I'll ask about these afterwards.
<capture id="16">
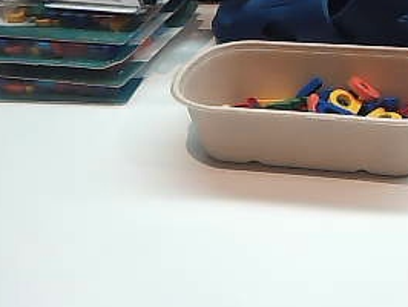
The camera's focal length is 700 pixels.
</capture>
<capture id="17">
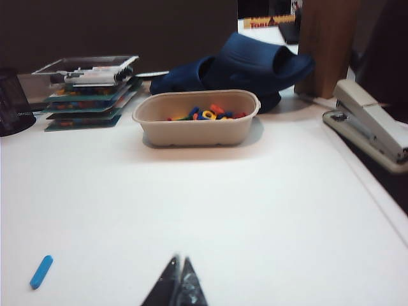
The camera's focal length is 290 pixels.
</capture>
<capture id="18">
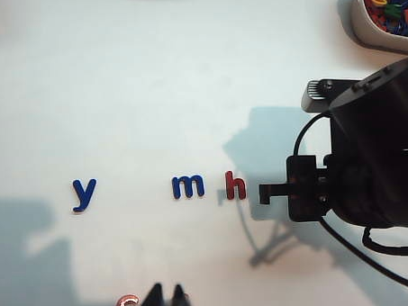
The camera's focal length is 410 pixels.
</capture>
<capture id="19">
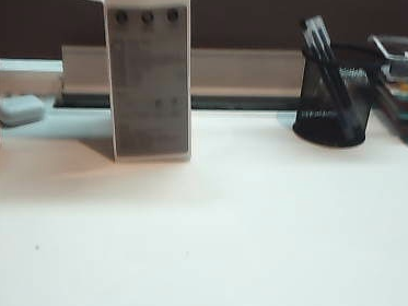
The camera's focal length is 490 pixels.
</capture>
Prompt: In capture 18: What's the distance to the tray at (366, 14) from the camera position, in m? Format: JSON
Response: {"value_m": 0.526}

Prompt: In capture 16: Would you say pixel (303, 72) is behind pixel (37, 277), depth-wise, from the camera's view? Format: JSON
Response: {"value": true}

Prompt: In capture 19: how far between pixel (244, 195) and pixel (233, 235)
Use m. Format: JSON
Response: {"value_m": 0.063}

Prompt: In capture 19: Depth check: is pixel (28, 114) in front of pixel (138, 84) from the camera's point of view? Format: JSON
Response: {"value": false}

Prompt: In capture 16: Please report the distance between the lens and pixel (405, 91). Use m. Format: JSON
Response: {"value_m": 0.485}

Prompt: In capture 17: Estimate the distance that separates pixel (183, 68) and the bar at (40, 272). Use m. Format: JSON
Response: {"value_m": 0.426}

